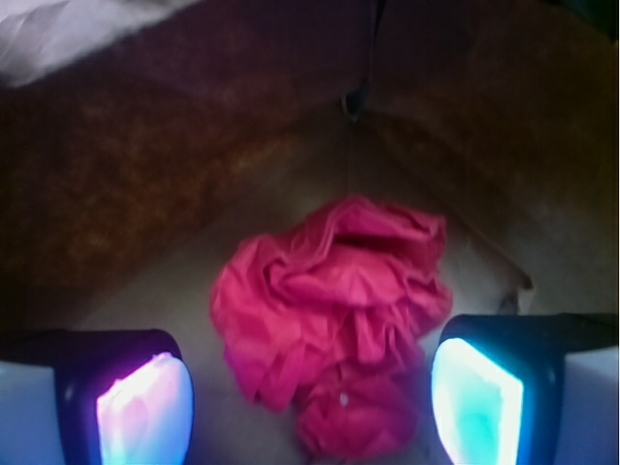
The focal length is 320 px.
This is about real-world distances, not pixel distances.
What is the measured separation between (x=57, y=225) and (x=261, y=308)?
7.2 centimetres

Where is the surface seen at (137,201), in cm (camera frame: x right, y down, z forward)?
(-5.3, -1.2, 10.7)

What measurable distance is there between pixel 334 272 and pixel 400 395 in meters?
0.034

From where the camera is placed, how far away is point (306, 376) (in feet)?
0.231

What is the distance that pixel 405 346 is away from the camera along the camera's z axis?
0.070 m

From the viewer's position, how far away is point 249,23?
0.081 m

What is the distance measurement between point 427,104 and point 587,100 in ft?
0.148

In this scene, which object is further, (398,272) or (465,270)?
(465,270)

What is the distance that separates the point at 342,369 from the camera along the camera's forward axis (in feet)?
0.243

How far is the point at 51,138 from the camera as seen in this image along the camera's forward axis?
0.079 m

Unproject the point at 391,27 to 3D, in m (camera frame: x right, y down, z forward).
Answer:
(0.028, -0.061, 0.090)

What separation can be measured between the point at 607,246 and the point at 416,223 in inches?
3.25

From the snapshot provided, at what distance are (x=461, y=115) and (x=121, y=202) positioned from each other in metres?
0.116

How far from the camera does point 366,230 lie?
6.8 centimetres

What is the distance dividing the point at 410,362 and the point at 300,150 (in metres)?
0.086

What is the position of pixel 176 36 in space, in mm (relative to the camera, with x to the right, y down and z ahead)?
(-30, -51, 78)

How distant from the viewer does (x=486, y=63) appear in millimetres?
86

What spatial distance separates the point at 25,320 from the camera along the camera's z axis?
9.9cm

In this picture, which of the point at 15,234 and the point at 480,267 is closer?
the point at 15,234

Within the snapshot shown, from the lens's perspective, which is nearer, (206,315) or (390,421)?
(390,421)

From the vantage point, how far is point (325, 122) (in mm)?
126
